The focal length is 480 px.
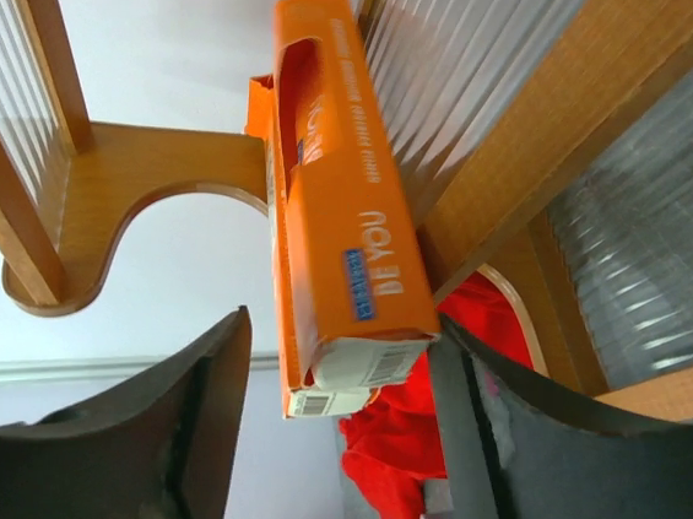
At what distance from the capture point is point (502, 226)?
0.115 metres

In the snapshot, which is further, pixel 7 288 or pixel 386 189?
pixel 7 288

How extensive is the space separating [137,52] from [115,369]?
0.684 m

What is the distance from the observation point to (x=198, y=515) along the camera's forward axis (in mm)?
93

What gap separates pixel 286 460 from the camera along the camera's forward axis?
2.834ft

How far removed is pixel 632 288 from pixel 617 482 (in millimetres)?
240

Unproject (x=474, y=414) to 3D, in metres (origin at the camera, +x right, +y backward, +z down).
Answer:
(0.026, -0.097, 0.031)

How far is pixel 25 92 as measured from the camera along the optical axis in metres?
0.180

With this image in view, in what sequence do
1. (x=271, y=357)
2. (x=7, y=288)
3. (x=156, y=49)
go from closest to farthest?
1. (x=7, y=288)
2. (x=156, y=49)
3. (x=271, y=357)

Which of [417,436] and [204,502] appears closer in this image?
[204,502]

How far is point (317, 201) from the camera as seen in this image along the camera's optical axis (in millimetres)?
141

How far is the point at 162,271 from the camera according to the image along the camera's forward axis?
57.5cm

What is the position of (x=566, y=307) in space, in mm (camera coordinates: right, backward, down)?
(131, -286, 29)

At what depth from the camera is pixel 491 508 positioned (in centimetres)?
8.6

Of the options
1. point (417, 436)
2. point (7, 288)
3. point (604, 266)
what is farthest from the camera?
point (417, 436)

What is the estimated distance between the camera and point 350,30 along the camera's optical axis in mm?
187

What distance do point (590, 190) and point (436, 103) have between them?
179 millimetres

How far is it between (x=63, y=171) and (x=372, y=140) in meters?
0.168

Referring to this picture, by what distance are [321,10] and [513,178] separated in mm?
127

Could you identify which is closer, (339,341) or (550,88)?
(550,88)

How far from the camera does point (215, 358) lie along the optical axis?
0.105 m

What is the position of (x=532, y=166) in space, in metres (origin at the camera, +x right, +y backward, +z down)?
(0.040, -0.102, -0.020)

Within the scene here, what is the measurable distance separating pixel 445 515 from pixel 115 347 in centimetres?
60.6
